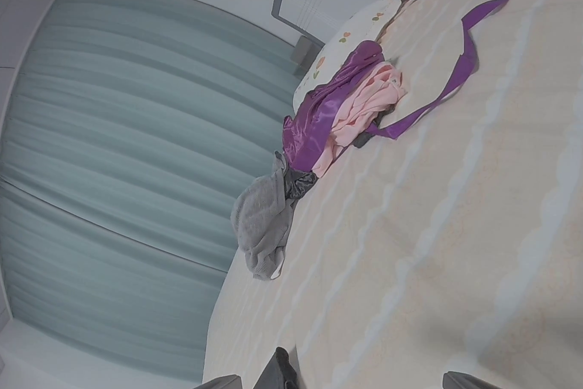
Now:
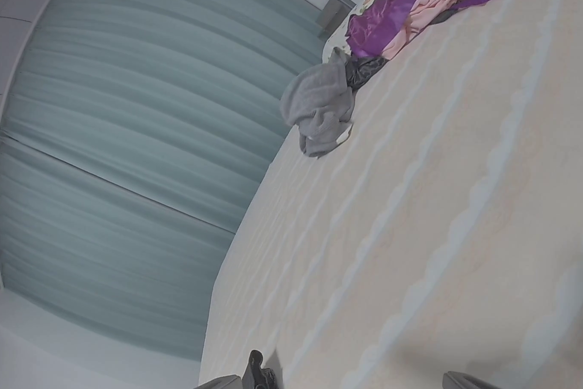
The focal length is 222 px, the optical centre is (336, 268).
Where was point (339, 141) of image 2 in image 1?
[273, 277]
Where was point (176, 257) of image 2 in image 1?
[172, 293]
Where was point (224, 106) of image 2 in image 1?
[206, 154]
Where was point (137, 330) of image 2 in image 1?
[140, 357]
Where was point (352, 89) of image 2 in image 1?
[291, 202]
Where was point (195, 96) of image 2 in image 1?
[178, 146]
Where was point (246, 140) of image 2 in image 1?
[230, 185]
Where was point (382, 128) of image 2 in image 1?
[289, 299]
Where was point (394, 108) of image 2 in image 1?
[298, 281]
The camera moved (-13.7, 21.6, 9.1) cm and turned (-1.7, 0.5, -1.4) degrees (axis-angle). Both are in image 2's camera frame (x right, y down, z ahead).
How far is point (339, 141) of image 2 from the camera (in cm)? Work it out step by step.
In image 1: (273, 277)
Lens distortion: too large to triangulate
Depth by eye ≈ 34.5 cm
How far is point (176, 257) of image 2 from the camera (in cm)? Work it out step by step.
In image 1: (172, 293)
Lens distortion: too large to triangulate
Depth by eye ≈ 150.7 cm
